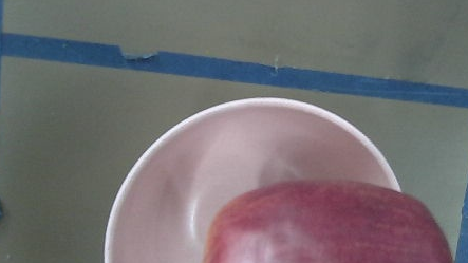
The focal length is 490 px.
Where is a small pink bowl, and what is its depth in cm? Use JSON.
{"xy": [239, 146], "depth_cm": 23.3}
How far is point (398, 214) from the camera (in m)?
0.131
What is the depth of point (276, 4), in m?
0.233
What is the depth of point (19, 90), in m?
0.216
